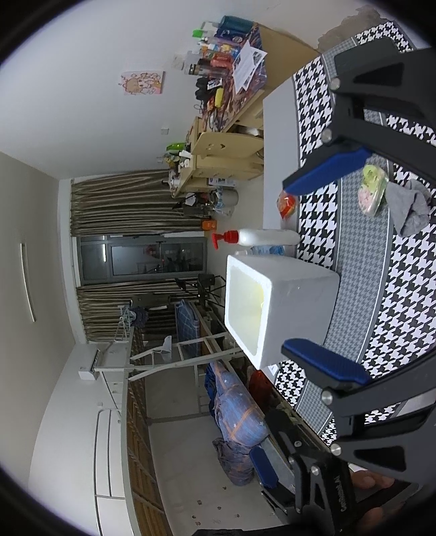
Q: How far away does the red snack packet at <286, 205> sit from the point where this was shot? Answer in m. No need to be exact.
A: 0.4 metres
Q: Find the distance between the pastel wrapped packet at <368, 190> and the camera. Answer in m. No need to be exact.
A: 0.2 metres
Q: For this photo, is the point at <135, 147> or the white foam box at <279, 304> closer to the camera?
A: The white foam box at <279, 304>
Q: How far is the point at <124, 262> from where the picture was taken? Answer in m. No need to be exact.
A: 3.6 metres
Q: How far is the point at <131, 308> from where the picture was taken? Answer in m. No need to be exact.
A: 2.9 metres
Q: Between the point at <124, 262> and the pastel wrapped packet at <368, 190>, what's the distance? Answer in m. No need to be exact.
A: 4.0 metres
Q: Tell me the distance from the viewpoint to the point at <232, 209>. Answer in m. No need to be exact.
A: 2.7 metres
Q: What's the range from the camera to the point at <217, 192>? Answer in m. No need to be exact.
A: 2.4 metres
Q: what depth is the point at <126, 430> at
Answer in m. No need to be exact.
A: 1.0 metres
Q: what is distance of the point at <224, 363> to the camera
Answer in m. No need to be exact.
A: 1.9 metres
